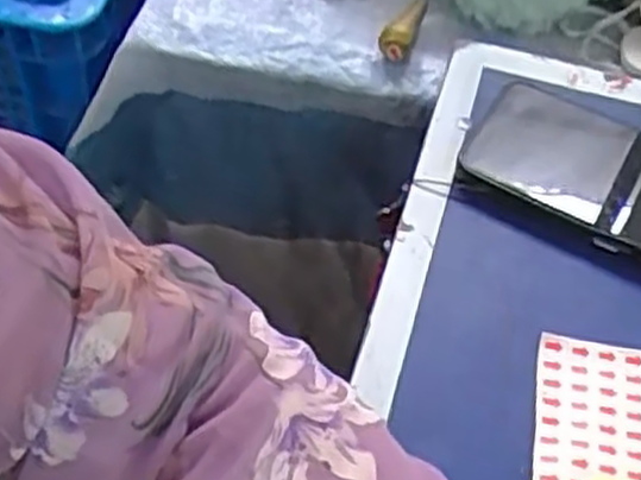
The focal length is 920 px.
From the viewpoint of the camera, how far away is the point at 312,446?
0.31 m

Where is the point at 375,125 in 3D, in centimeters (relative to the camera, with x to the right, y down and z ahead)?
(3.3, -6.8, 54.6)

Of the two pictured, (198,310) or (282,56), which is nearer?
(198,310)

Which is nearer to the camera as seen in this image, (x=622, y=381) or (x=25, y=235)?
(x=25, y=235)

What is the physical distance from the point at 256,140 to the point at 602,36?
0.758ft

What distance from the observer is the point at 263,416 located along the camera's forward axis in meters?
0.31

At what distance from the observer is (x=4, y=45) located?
57.7 centimetres

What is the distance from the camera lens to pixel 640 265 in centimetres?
43.2

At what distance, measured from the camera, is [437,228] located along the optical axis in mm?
444

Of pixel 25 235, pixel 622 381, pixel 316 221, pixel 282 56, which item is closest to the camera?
pixel 25 235

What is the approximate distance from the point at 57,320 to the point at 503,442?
0.633 feet

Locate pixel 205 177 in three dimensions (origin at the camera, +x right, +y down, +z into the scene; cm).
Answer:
(-7.6, -4.2, 62.1)

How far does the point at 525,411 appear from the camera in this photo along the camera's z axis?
39.3 cm

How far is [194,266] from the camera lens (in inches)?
13.57

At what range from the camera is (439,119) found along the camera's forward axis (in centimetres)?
48.5

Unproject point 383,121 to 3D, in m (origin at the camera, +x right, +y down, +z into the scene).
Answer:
(0.038, -0.070, 0.544)

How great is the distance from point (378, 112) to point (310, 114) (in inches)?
1.67

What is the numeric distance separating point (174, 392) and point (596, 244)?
0.744ft

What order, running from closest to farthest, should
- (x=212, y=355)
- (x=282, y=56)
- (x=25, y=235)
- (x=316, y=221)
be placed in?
1. (x=25, y=235)
2. (x=212, y=355)
3. (x=282, y=56)
4. (x=316, y=221)

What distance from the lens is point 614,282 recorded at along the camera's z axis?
1.410 feet

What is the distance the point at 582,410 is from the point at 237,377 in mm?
161

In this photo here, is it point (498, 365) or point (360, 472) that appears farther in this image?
point (498, 365)

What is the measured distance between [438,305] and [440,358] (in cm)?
2.8
